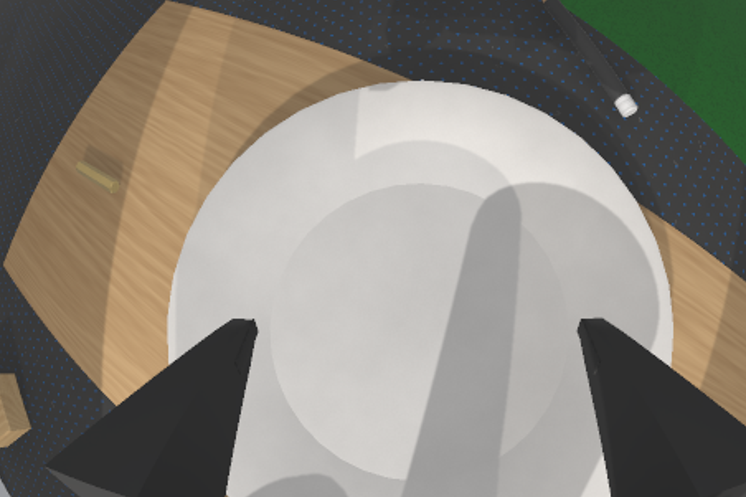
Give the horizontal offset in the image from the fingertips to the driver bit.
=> left: 20.1 cm
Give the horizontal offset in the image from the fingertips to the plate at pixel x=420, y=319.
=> right: 0.1 cm
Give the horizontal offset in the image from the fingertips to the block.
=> left: 28.2 cm
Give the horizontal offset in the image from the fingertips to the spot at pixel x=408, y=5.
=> left: 0.5 cm
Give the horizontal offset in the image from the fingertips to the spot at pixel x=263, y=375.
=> left: 7.3 cm
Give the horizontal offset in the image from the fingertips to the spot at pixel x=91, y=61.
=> left: 26.6 cm
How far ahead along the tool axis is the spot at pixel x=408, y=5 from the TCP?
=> 19.3 cm
